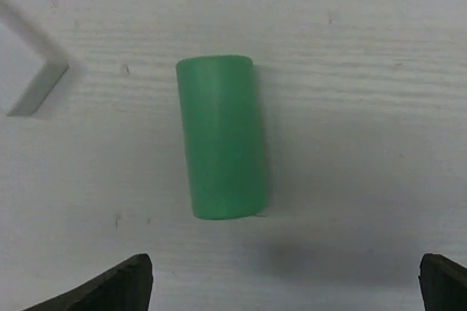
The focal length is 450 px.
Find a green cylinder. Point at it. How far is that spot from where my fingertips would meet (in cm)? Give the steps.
Where the fingertips would meet: at (288, 255), depth ≈ 14.9 cm
Green cylinder: at (217, 85), depth ≈ 15.9 cm
Ahead = object depth - fingertip depth = 15.9 - 14.9 = 1.0 cm
Right of the fingertips ≈ -2.6 cm
Down from the fingertips ≈ -5.9 cm
Total distance = √(ahead² + right² + down²) = √(1.0² + (-2.6)² + (-5.9)²) = 6.5 cm
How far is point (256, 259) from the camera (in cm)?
19.4
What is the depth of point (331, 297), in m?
0.193
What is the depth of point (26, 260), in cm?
20.8
